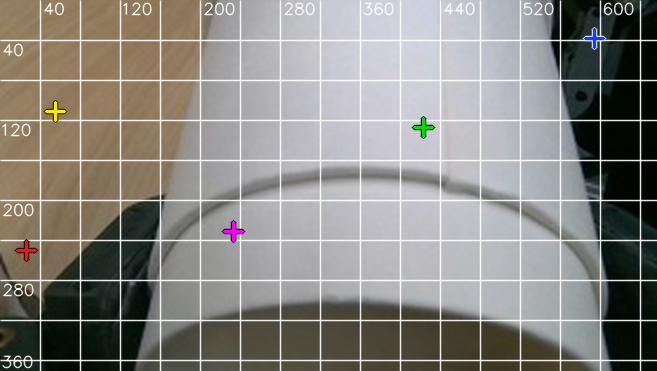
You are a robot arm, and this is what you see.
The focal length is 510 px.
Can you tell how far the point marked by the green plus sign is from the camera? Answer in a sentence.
The point marked by the green plus sign lies at roughly 6.2 cm from the camera.
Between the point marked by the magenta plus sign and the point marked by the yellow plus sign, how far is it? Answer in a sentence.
The point marked by the yellow plus sign and the point marked by the magenta plus sign are 31.1 cm apart.
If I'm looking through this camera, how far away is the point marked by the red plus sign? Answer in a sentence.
In this image, the depth of the point marked by the red plus sign is roughly 25.1 cm.
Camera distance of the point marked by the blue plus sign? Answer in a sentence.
The depth of the point marked by the blue plus sign is 13.4 cm.
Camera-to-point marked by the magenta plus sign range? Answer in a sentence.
The point marked by the magenta plus sign sits 6.1 cm from the camera.
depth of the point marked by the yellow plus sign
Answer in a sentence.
The camera sees the point marked by the yellow plus sign at a depth of 32.0 cm.
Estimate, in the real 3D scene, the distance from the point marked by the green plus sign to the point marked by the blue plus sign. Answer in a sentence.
From the point marked by the green plus sign to the point marked by the blue plus sign it is 9.7 cm.
